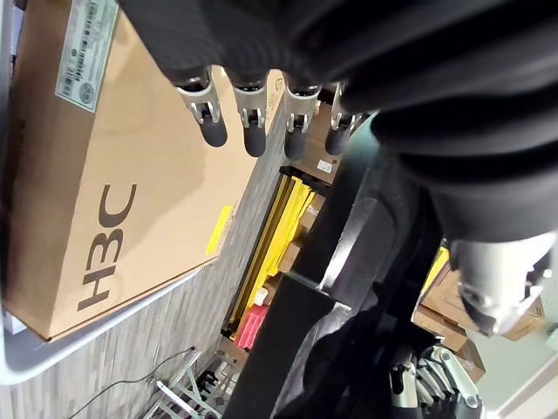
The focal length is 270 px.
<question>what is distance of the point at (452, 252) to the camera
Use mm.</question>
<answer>79 mm.</answer>
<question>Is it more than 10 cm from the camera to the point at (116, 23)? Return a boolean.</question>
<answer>True</answer>
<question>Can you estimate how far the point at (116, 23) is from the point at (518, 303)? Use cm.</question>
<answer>29.3 cm.</answer>
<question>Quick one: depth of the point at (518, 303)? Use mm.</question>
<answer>78 mm.</answer>
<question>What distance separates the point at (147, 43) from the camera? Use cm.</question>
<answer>7.1 cm.</answer>
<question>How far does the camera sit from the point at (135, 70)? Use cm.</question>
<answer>22.6 cm.</answer>
